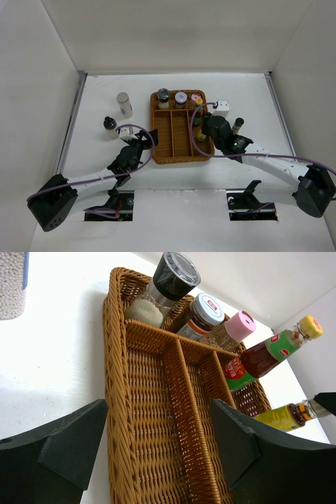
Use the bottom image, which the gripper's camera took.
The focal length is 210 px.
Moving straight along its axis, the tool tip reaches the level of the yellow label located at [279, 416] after 6.5 centimetres.
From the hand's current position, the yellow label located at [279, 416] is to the right.
